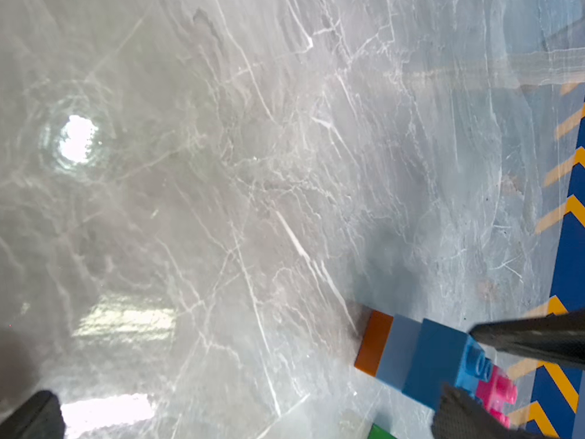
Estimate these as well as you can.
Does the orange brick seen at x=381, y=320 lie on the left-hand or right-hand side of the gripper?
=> Right, that's it.
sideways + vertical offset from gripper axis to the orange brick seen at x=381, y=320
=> Aligning the claw with the orange brick seen at x=381, y=320 in gripper coordinates takes 2.8 inches to the right and 2.6 inches down.
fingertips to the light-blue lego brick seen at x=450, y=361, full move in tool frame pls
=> Using the gripper's own axes, the move from the fingertips to the light-blue lego brick seen at x=450, y=361 is 3.3 inches to the right, 1.8 inches down and 2.1 inches forward.
